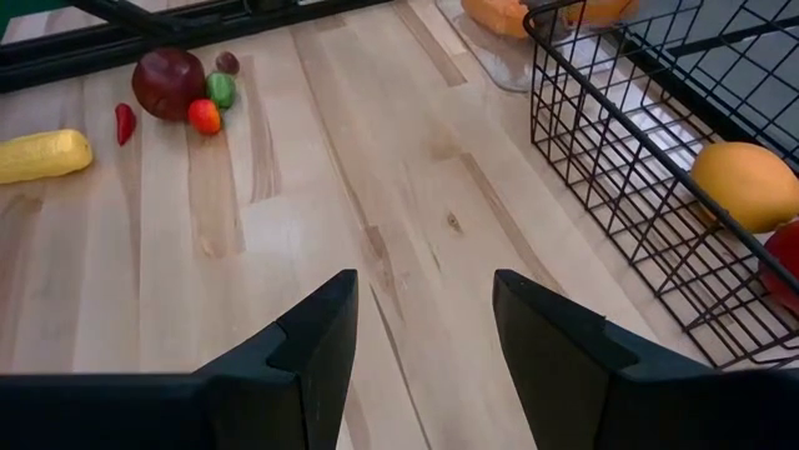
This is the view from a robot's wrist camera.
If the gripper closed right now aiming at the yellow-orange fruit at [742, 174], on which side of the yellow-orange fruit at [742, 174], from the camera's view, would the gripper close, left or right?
left
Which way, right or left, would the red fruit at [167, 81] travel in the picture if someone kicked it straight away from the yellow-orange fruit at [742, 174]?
left
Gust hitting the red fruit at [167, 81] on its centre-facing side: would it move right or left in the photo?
left
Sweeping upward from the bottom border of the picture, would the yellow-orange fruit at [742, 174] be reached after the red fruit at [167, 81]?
no
